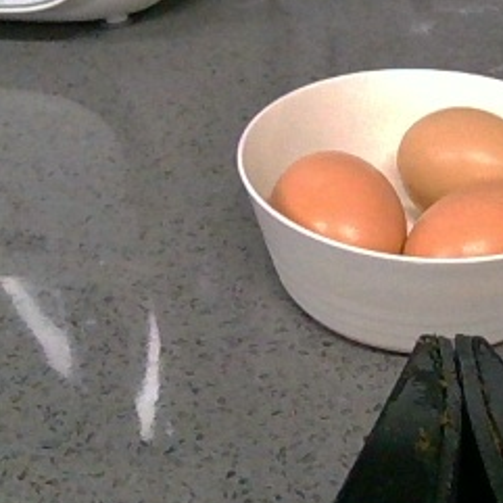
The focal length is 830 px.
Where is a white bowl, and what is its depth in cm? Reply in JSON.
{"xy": [378, 299], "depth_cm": 23.0}
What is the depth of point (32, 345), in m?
0.252
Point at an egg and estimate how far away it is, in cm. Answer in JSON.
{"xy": [337, 195], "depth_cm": 25.1}
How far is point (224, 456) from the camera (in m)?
0.218
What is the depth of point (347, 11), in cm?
50.6
